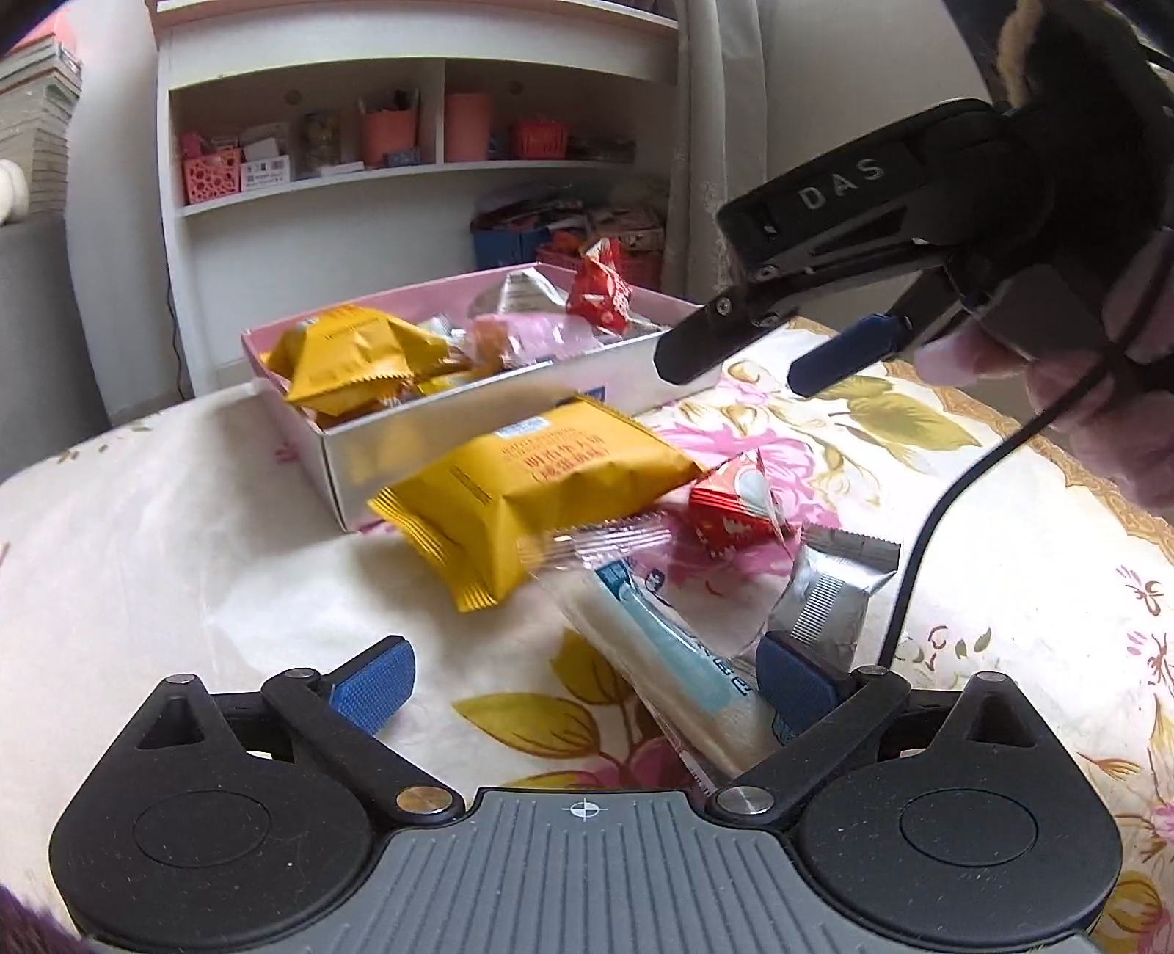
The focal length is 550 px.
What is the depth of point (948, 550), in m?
0.215
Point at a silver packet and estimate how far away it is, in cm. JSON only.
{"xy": [833, 602], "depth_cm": 13.1}
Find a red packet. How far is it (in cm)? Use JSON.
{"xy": [735, 511], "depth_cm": 17.8}
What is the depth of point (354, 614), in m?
0.177
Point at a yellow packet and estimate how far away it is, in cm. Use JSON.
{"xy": [529, 483], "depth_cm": 17.6}
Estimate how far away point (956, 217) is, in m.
0.106
